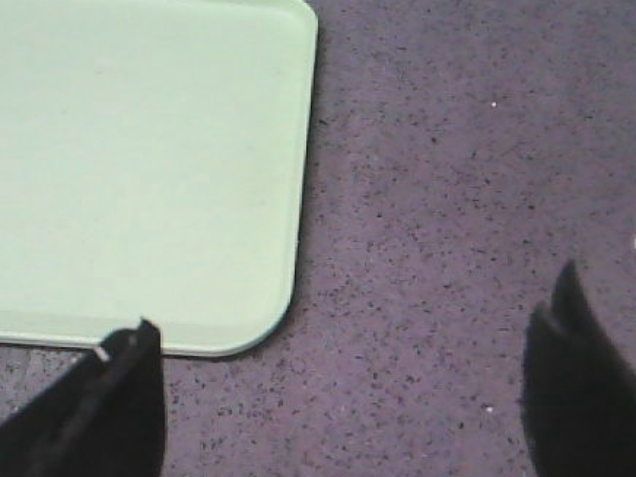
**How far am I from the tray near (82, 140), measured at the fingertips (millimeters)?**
Roughly 309 mm.

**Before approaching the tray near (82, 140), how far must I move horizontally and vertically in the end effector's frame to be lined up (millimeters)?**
Left: 135 mm, down: 47 mm.

